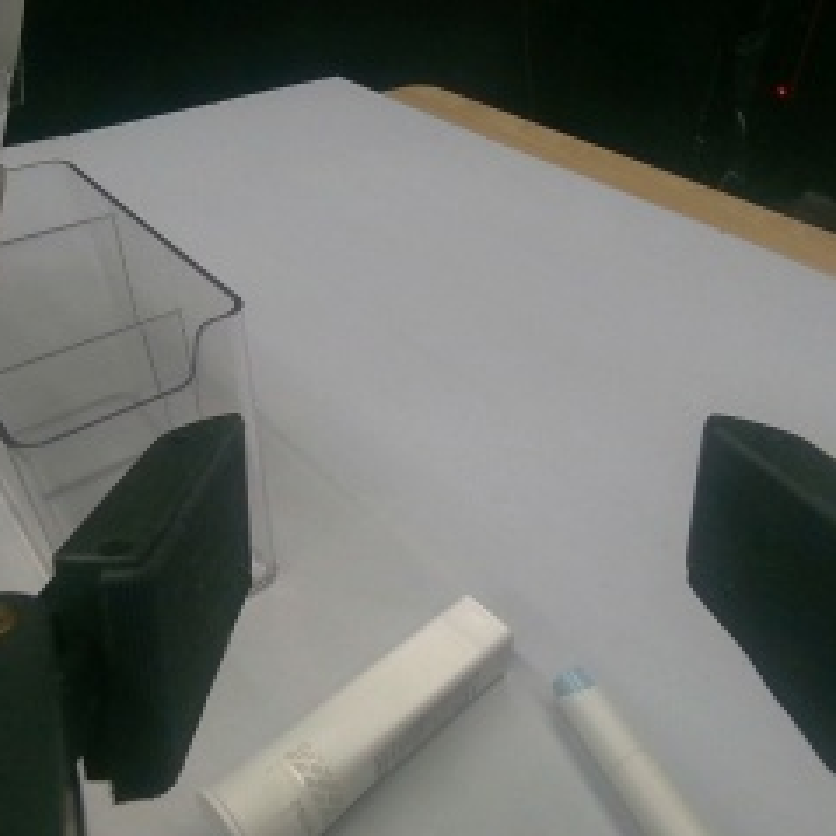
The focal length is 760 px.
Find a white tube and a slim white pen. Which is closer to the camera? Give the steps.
White tube: pixel (281, 795), depth ~ 17.1 cm
Slim white pen: pixel (592, 725), depth ~ 19.8 cm
Depths: 17.1 < 19.8
Answer: white tube
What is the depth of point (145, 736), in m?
0.068
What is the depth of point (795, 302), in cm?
38.6
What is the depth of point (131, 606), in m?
0.062
